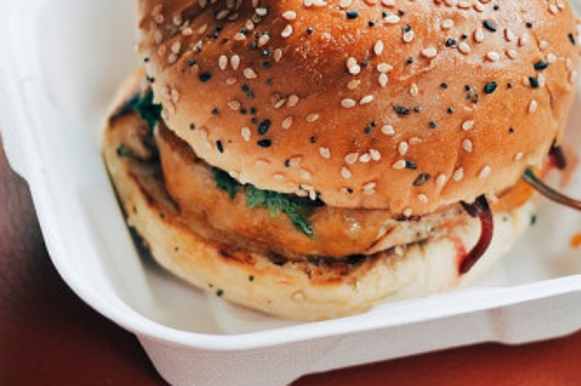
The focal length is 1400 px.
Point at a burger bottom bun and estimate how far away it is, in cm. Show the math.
Position in the image: (291, 275)
Edge pixels: (124, 216), (489, 268)
Size in the image = √((489 - 124)² + (268 - 216)²) = 369 px
Physical size ≈ 8.9 cm
Depth = focal length · physical size / size in the image = 1400 · 8.9 / 369 = 33.8 cm
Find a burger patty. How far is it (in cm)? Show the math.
Position in the image: (272, 209)
Edge pixels: (112, 122), (463, 223)
Size in the image = √((463 - 112)² + (223 - 122)²) = 365 px
Physical size ≈ 8.7 cm
Depth = focal length · physical size / size in the image = 1400 · 8.7 / 365 = 33.4 cm
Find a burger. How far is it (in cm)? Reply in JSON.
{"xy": [343, 89], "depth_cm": 30.7}
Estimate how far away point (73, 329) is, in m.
0.335
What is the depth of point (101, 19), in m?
0.389
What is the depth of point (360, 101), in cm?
30.7
